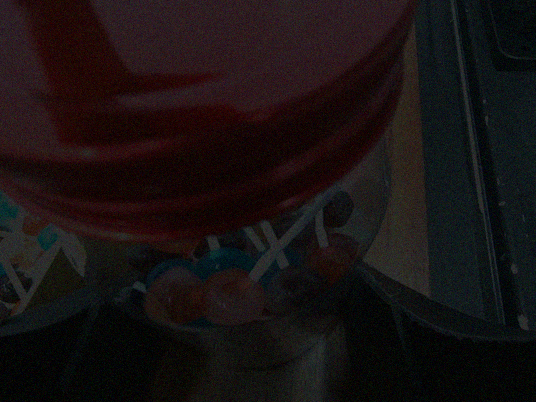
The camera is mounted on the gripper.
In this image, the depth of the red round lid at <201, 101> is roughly 0.042 metres.
